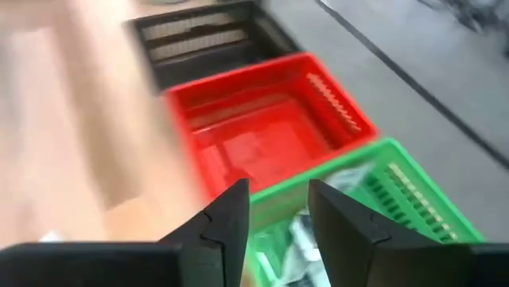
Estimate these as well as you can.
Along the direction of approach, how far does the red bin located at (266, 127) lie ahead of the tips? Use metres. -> 0.169
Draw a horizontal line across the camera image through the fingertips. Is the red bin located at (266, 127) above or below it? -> above
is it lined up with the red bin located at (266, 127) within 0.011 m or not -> no
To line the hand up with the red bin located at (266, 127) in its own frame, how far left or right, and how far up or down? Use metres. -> right by 0.002, then down by 0.024
